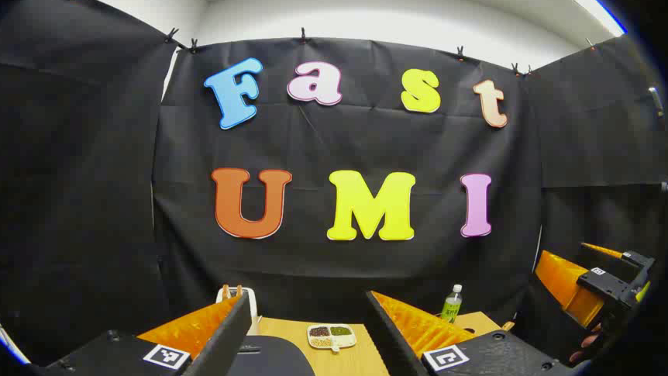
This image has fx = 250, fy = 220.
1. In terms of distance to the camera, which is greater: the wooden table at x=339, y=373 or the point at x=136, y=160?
point at x=136, y=160
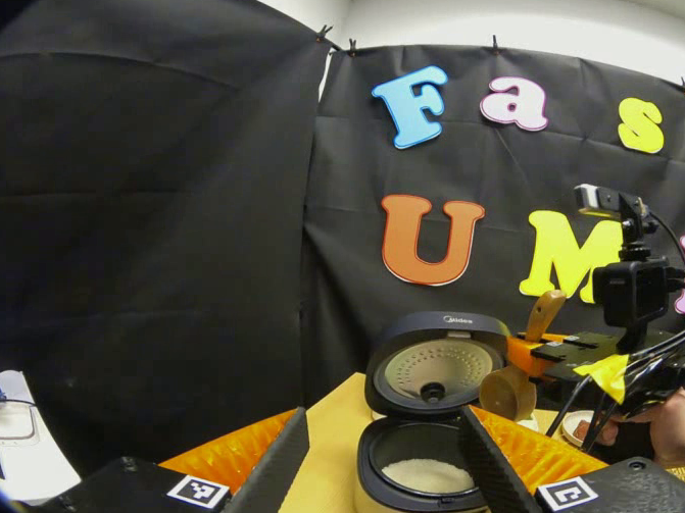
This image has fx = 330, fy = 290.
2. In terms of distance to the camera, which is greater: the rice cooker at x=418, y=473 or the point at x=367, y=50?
point at x=367, y=50
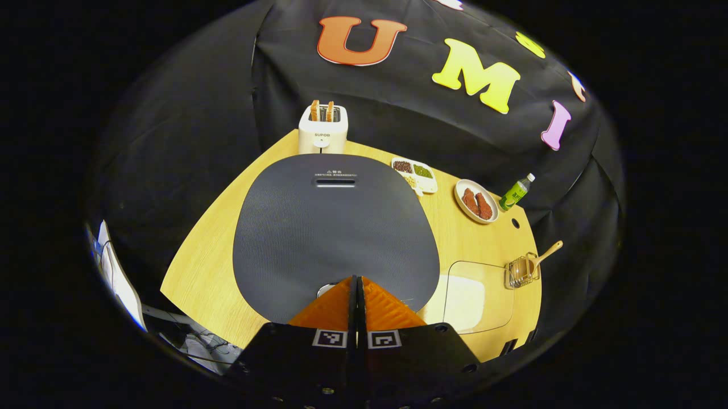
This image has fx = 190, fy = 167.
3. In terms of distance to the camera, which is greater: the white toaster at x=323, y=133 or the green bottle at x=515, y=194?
green bottle
